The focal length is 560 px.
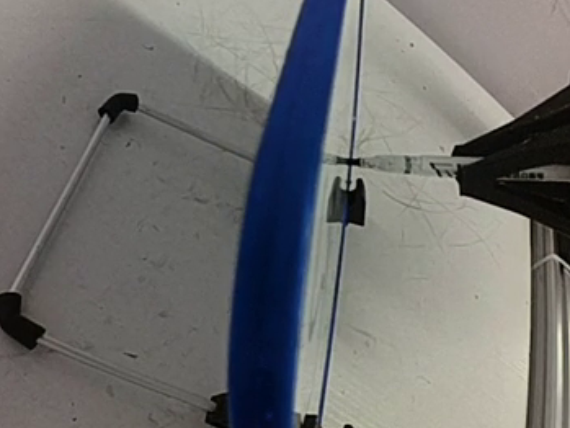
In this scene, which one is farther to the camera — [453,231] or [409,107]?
[409,107]

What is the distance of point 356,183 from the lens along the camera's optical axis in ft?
1.300

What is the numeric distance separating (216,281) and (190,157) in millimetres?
80

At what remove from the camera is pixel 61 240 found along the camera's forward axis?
243 mm

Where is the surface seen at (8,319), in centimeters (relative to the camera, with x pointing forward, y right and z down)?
(20.6, -11.2, 4.5)

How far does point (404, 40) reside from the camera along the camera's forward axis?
2.008ft

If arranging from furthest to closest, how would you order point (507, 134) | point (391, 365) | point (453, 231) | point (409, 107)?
1. point (409, 107)
2. point (453, 231)
3. point (391, 365)
4. point (507, 134)

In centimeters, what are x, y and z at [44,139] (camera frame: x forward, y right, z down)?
(26.7, -12.4, -3.7)

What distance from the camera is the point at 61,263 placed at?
23.7 cm

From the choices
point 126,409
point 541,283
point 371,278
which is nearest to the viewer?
point 126,409

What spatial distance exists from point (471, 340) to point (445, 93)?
12.38 inches

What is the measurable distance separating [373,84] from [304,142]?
1.549 feet

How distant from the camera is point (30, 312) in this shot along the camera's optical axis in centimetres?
21.6

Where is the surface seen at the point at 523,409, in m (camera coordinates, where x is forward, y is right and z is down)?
(0.365, 0.173, 0.145)

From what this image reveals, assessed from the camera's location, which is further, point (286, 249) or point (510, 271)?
point (510, 271)

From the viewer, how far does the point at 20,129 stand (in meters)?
0.261

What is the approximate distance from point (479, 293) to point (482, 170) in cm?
19.0

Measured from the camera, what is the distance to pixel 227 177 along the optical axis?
32.8 cm

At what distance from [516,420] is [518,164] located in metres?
0.211

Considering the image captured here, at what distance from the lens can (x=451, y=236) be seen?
1.417ft

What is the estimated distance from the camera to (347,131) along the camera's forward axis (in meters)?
0.431

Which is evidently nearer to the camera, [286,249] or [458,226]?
[286,249]

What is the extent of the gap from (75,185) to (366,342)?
0.183 m
